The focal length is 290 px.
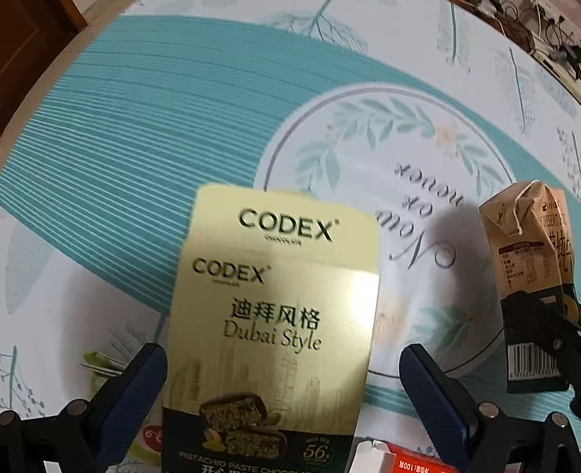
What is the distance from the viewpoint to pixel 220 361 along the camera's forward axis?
0.106 m

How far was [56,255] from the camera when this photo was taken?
14.3cm

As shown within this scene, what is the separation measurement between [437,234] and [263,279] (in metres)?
0.106

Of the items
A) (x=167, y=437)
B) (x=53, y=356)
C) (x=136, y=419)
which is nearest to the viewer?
(x=136, y=419)

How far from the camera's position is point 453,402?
0.068 meters

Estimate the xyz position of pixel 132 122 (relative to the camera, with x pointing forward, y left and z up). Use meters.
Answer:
(0.166, 0.104, 0.080)

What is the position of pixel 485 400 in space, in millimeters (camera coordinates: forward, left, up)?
(132, -125, -98)

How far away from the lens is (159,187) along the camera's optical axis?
15.5cm

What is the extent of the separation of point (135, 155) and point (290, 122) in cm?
9.8

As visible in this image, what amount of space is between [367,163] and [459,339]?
116mm

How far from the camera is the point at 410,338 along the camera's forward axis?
14.0 centimetres

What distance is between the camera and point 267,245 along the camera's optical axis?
0.389 ft

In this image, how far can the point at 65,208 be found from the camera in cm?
15.0

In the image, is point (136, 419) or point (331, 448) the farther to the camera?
point (331, 448)

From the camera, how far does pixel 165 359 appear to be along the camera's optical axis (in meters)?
0.101

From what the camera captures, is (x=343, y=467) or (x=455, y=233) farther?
(x=455, y=233)

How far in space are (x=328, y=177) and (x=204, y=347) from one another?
0.356 ft

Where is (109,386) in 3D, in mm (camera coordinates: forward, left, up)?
(70, 57, -46)

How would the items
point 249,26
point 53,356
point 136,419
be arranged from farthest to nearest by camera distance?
point 249,26
point 53,356
point 136,419

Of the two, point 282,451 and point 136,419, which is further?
point 282,451

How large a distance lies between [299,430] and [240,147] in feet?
0.486

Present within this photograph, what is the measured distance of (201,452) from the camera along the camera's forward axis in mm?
97

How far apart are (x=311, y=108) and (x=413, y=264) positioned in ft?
0.362
